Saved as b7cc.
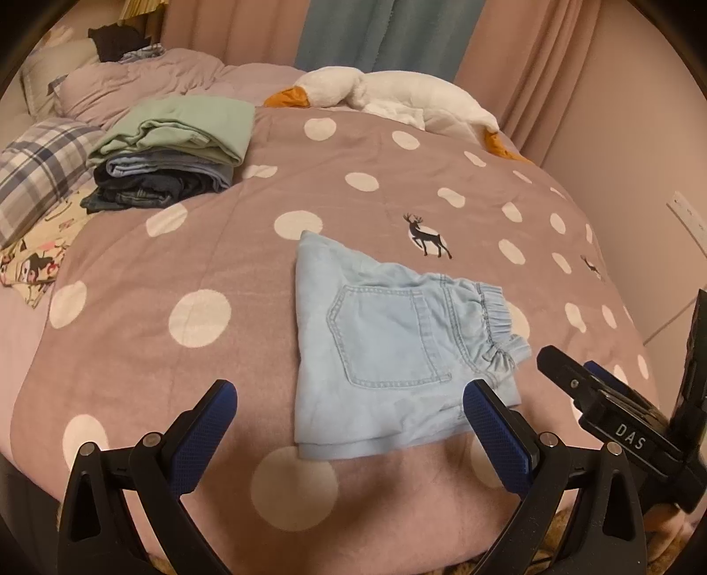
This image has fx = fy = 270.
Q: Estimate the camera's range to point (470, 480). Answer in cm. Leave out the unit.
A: 19.7
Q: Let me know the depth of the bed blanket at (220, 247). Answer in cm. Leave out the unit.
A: 30.6
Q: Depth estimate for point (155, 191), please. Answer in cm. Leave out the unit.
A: 31.0
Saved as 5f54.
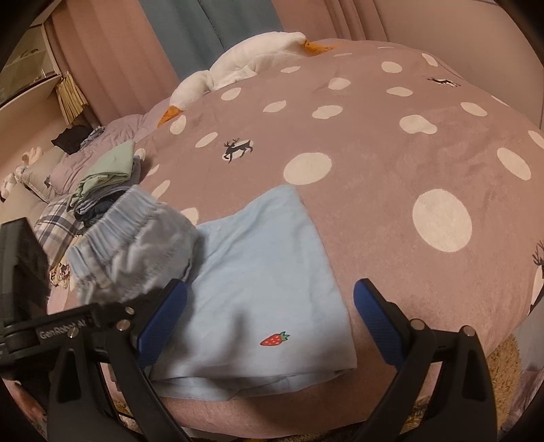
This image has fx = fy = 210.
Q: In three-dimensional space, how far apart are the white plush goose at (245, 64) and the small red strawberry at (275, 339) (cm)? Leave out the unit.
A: 85.8
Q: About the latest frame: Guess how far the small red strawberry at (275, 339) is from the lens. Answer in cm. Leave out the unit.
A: 13.4
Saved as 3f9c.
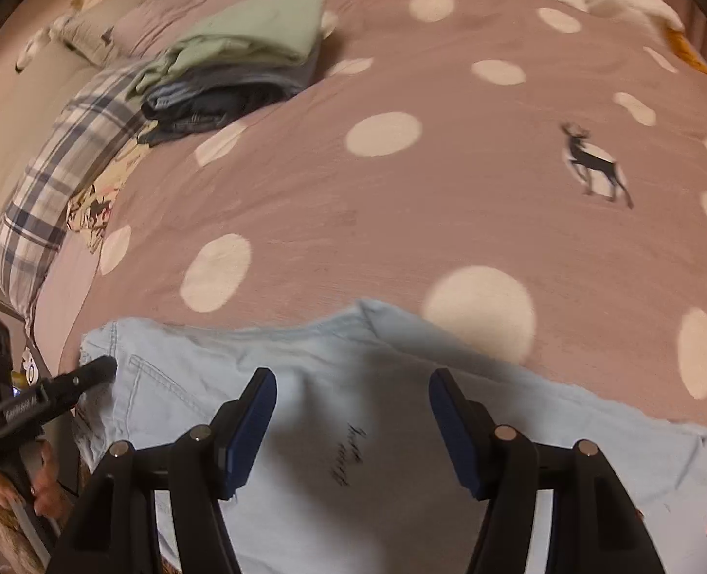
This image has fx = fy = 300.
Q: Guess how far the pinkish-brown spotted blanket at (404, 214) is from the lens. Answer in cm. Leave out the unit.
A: 20.1
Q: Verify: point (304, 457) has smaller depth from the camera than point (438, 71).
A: Yep.
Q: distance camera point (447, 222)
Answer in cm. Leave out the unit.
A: 19.1
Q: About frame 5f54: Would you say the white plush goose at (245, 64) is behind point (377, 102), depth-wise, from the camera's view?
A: Yep.
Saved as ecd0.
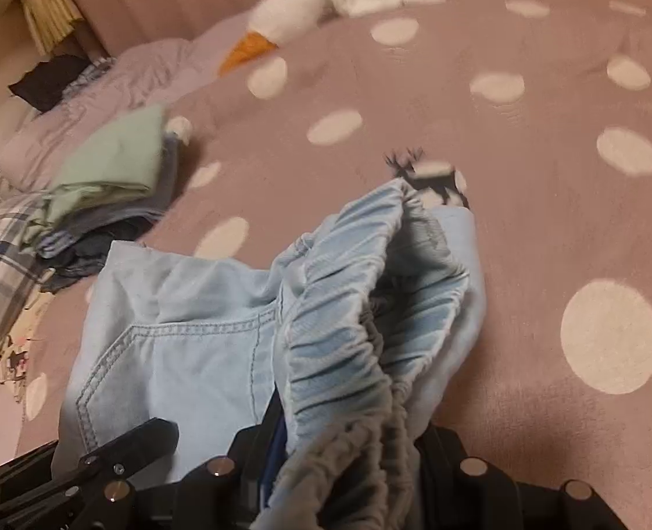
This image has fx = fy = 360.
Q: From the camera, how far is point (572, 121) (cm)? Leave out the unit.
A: 26.6
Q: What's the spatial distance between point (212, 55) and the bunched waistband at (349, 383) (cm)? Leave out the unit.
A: 103.0
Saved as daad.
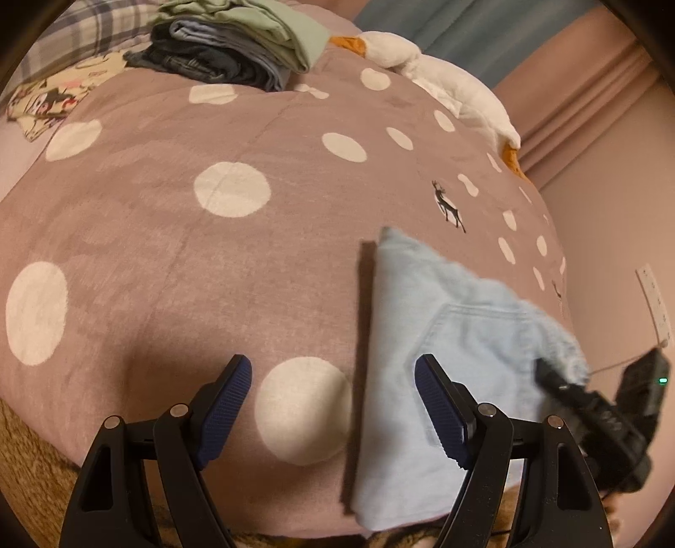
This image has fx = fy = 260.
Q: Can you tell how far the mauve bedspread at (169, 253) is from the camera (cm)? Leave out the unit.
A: 14.5
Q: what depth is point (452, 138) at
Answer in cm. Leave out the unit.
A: 50.5
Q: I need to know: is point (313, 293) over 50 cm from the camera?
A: Nope.
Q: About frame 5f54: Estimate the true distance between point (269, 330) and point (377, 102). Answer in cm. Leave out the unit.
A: 43.6
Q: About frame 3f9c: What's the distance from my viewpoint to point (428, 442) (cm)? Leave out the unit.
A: 12.9
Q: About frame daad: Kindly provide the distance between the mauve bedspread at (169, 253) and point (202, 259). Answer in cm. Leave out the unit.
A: 2.4
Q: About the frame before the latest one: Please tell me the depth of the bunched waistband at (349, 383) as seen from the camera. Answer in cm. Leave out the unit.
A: 8.7
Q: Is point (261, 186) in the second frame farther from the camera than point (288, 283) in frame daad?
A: Yep.
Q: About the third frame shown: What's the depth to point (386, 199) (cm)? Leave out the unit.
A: 21.1
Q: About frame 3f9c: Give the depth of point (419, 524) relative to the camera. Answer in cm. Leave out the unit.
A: 11.3
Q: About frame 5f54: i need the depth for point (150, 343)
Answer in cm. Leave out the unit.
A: 6.3
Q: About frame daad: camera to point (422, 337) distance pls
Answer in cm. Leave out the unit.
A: 16.1
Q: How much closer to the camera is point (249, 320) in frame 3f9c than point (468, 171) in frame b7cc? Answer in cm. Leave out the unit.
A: 37.2
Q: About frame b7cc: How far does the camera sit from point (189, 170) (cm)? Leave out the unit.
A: 31.9
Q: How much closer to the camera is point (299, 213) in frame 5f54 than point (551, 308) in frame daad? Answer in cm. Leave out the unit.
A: 31.5
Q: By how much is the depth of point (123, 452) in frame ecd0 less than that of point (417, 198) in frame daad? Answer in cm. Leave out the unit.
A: 22.1
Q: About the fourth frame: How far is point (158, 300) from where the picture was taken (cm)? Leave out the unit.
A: 18.0
